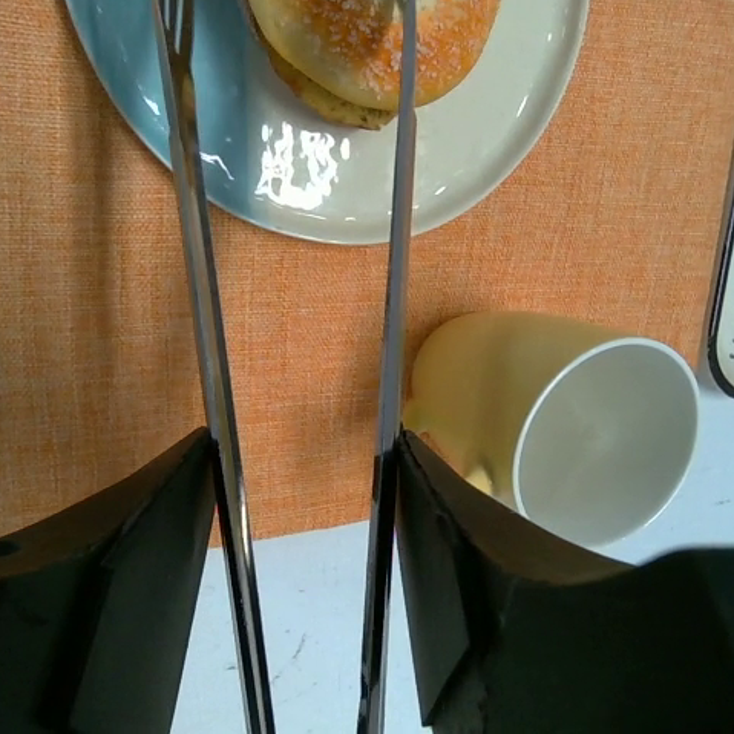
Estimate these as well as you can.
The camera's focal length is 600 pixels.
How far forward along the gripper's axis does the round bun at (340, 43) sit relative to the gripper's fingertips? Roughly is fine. I'd say 12 cm.
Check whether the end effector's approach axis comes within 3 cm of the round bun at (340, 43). no
